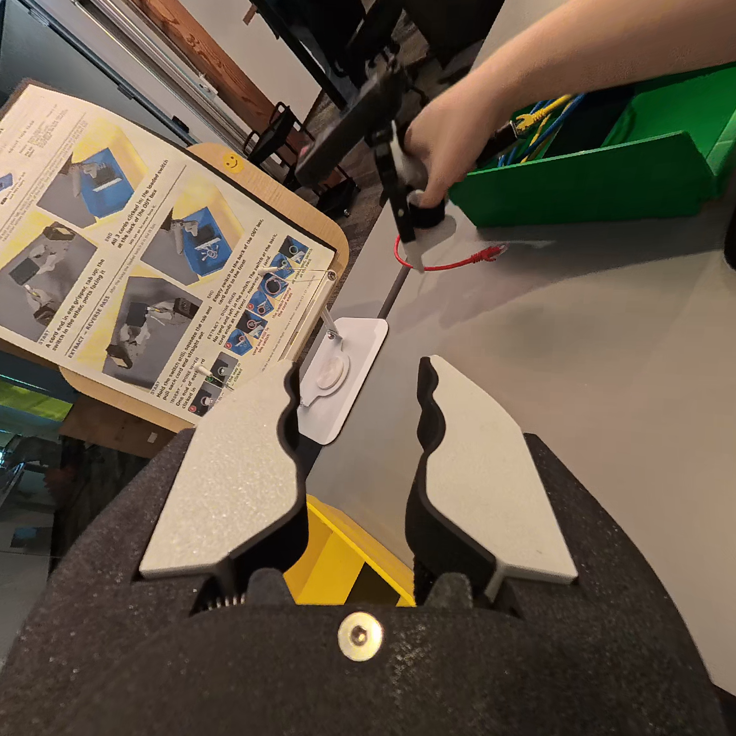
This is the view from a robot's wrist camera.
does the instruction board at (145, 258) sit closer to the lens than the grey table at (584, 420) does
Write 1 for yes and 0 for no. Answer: 0
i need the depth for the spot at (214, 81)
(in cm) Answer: Roughly 253.8 centimeters from the viewpoint.
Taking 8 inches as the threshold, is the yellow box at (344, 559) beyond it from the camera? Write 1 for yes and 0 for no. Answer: 1
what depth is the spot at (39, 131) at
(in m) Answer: 0.428 meters or so.
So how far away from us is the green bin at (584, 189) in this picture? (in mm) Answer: It's about 372 millimeters away.
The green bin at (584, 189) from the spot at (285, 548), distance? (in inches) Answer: It comes to 17.3 inches.
